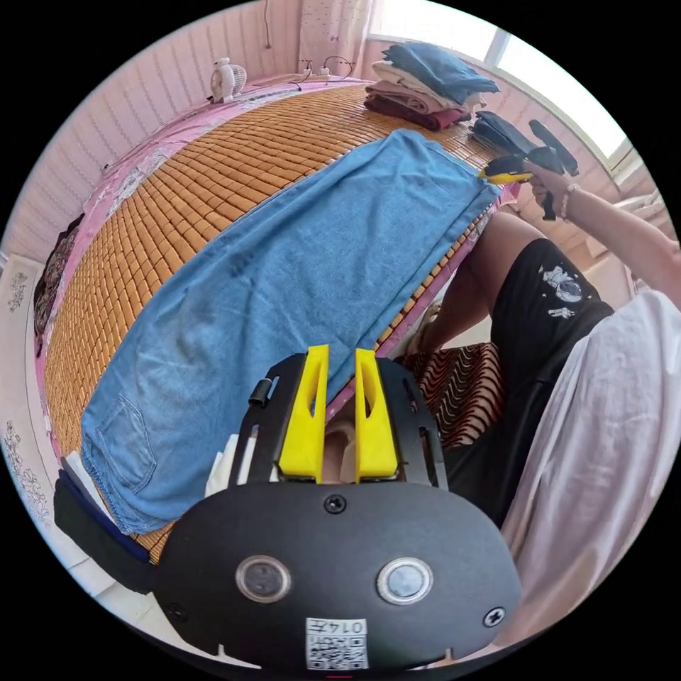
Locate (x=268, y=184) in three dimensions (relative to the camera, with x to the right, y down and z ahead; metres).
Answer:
(-0.139, -0.304, 0.287)

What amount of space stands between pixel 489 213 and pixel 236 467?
1.893 ft

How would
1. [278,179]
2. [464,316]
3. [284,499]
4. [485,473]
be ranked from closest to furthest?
[284,499] < [485,473] < [278,179] < [464,316]

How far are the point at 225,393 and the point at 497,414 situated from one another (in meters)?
0.38

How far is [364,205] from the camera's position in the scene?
26.5 cm

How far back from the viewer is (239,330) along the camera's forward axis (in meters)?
0.23

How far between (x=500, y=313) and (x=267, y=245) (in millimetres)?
389

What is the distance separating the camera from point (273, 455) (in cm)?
6.2

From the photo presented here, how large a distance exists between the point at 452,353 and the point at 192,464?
1.590ft

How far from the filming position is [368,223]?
0.26m

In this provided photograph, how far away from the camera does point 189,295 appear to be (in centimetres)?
23.6

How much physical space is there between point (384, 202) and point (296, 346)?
0.26 m

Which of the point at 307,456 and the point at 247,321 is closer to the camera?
the point at 307,456

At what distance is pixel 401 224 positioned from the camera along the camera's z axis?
26.0 cm

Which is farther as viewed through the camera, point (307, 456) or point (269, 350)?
point (269, 350)

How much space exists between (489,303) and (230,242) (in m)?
0.50

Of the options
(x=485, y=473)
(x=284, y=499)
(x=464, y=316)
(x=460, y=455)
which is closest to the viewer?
(x=284, y=499)

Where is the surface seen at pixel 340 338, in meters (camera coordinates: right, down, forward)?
(-0.002, -0.010, 0.229)

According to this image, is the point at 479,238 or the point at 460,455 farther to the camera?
the point at 479,238

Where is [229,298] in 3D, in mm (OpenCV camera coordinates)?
(-150, -65, 237)

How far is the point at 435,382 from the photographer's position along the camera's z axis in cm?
39.2

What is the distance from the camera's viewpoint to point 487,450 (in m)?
0.20

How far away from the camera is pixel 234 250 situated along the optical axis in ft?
0.81
